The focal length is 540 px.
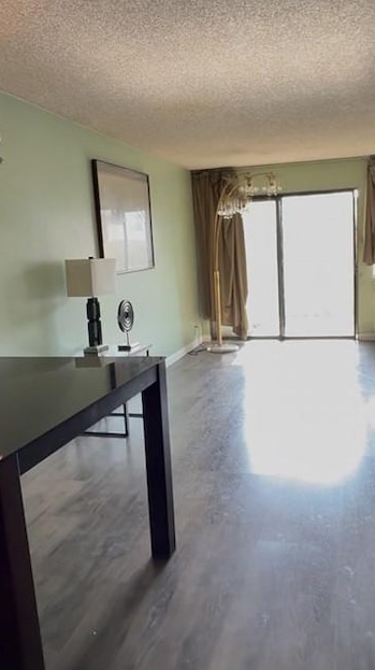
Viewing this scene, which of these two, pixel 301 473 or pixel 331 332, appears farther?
pixel 331 332

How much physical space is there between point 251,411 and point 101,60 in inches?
108

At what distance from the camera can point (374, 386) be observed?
16.2 feet

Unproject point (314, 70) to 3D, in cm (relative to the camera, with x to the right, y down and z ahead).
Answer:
(76, -157, 323)

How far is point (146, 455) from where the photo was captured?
2.41 metres

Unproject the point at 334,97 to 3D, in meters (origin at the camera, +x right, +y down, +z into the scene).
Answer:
(1.05, -1.68, 3.84)

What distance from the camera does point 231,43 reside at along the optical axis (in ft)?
9.09

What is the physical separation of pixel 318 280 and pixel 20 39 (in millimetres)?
5424

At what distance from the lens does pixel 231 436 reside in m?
3.91

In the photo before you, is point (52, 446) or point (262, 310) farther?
point (262, 310)

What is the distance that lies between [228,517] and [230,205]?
4531 mm

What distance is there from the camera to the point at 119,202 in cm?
508

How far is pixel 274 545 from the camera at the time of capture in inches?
96.6

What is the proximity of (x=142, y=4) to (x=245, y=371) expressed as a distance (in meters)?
4.04

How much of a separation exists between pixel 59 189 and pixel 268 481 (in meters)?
2.61

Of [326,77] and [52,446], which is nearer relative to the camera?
[52,446]

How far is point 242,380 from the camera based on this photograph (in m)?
5.49

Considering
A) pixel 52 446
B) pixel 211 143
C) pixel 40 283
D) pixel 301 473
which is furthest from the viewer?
pixel 211 143

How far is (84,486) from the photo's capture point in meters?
3.23

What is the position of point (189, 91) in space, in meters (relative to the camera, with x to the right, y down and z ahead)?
(0.02, -1.59, 3.60)

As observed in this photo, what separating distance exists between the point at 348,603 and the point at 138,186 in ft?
14.5

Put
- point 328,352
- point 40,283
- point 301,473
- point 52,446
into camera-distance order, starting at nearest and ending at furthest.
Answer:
1. point 52,446
2. point 301,473
3. point 40,283
4. point 328,352

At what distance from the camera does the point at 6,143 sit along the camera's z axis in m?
3.58
